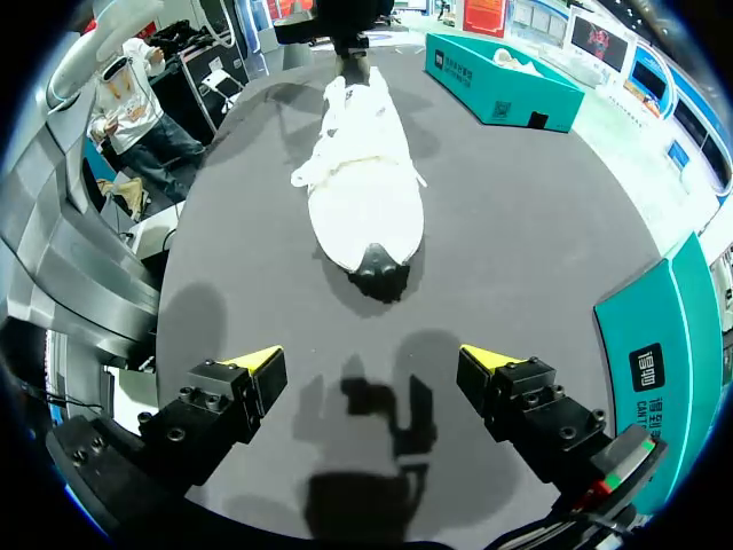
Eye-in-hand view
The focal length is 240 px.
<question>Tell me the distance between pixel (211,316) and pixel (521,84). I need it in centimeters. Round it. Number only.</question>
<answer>65</answer>
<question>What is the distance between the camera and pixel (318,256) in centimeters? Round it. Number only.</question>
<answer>28</answer>
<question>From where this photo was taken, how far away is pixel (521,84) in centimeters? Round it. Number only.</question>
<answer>31</answer>
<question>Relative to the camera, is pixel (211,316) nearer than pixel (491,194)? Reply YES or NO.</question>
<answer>YES</answer>
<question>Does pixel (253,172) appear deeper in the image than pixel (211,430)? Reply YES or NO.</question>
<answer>YES</answer>
